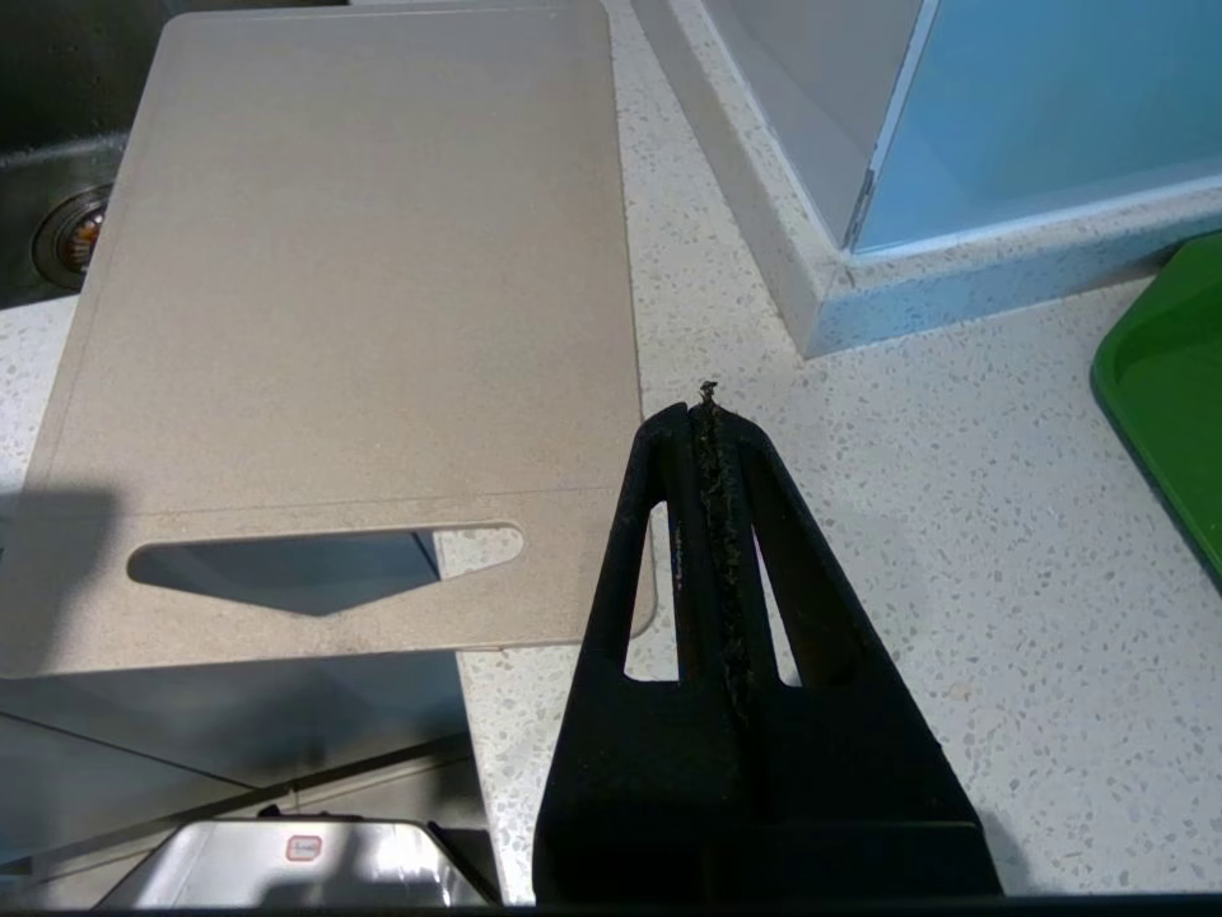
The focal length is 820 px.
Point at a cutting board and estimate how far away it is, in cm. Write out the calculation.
Position in the image: (351, 317)
Endpoints: (66, 348), (631, 313)
Size in pixels = √((631 − 66)² + (348 − 313)²) = 566 px
Actual size ≈ 24.1 cm
Depth = focal length × actual size / size in pixels = 820 × 24.1 / 566 = 34.9 cm
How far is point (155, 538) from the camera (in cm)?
30.9
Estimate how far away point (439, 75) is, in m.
0.413
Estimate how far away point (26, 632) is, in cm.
29.6
